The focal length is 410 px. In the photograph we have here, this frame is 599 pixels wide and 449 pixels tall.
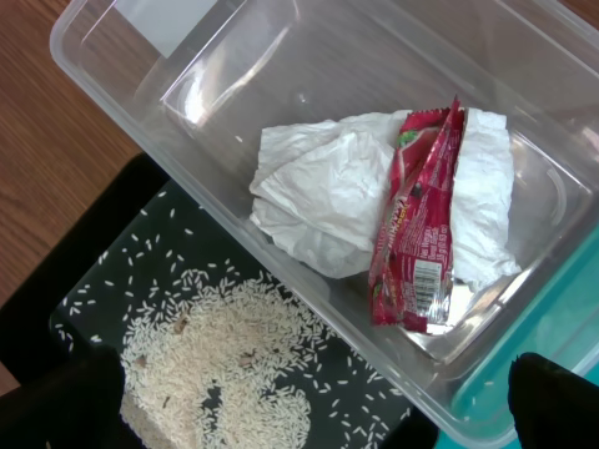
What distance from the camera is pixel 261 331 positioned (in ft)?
0.98

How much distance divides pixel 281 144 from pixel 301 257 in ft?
0.28

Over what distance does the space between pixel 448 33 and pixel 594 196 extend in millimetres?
149

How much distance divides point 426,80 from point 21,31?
0.34 metres

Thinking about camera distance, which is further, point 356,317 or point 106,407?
point 356,317

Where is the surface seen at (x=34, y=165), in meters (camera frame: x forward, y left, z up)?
(0.343, 0.219, 0.049)

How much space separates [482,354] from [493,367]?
12 millimetres

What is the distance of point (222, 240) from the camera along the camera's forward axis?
0.31m

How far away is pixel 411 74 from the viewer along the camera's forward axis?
0.966ft

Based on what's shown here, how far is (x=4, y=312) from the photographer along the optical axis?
29.1cm

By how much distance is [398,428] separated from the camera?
27.8 cm

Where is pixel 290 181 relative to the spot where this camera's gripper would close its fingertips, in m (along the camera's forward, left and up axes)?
(0.139, 0.009, 0.059)

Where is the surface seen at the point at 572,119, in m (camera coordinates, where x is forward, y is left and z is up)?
(0.242, -0.170, 0.066)

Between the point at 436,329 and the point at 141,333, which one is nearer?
the point at 436,329

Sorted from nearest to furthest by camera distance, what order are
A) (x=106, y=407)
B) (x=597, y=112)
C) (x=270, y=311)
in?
1. (x=106, y=407)
2. (x=597, y=112)
3. (x=270, y=311)

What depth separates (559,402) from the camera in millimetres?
74

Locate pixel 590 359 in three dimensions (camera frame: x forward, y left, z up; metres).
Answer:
(0.169, -0.128, -0.059)

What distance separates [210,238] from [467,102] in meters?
0.21

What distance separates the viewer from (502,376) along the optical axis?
0.27 metres

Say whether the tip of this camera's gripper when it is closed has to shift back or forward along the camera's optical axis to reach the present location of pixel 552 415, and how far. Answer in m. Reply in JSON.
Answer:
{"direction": "back", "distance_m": 0.018}

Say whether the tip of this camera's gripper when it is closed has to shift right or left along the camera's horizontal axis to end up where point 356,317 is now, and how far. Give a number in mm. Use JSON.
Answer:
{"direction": "right", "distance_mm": 31}

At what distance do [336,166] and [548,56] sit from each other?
0.13m

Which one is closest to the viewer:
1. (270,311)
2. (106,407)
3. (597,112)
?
(106,407)

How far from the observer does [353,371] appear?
28.5 cm

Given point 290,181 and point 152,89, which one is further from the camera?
point 152,89

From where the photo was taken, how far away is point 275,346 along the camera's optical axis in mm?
295

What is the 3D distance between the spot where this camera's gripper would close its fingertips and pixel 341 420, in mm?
218
